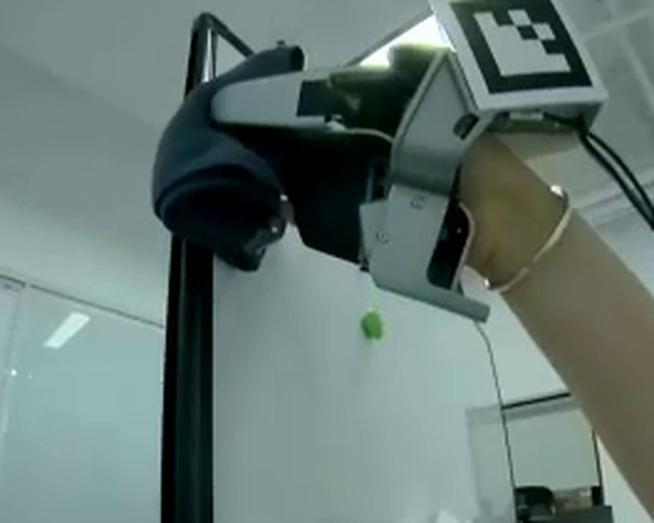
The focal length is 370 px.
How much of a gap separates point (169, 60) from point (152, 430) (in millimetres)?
2353

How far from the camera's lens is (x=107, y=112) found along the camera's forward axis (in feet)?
7.963

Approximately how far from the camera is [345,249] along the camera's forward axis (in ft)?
0.745

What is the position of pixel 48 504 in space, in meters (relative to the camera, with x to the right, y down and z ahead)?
(-1.328, 1.124, 1.209)

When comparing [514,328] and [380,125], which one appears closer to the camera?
[380,125]

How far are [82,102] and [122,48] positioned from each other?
519mm

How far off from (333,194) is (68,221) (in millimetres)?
2366

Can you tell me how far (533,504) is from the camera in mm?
1493

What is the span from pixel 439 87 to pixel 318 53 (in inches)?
101.00

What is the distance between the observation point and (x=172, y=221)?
6.80 inches

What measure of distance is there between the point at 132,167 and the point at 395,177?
2.823 metres

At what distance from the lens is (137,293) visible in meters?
2.220

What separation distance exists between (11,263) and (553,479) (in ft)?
12.094

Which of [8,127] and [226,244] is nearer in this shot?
[226,244]

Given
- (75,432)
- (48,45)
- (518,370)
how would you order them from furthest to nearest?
1. (518,370)
2. (48,45)
3. (75,432)

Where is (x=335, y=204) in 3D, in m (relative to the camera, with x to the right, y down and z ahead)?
(0.005, -0.033, 0.225)

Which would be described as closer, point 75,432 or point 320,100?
point 320,100

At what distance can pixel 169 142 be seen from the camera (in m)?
0.191

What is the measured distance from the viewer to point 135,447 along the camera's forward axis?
5.784 feet

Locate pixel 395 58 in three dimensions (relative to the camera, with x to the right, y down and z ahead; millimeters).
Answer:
(35, -98, 184)

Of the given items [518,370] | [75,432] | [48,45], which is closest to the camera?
[75,432]

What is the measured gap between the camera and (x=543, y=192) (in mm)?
201

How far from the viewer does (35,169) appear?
1.926m
